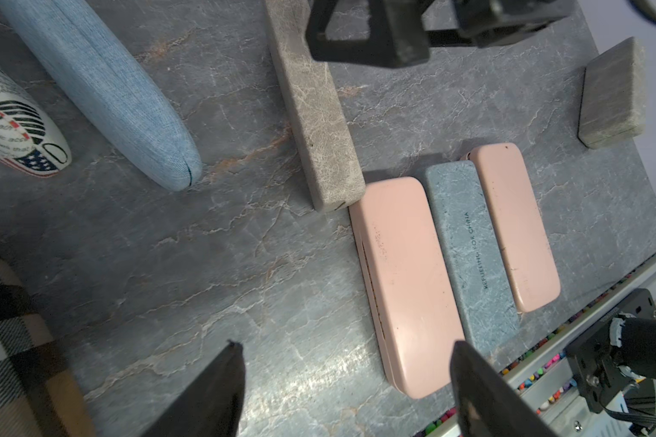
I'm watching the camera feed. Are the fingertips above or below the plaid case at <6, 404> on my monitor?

above

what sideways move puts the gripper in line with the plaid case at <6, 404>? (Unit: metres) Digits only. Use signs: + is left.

+0.14

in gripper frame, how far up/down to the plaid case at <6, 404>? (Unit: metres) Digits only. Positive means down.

+0.04

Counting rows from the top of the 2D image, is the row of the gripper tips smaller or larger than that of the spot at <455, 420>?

smaller

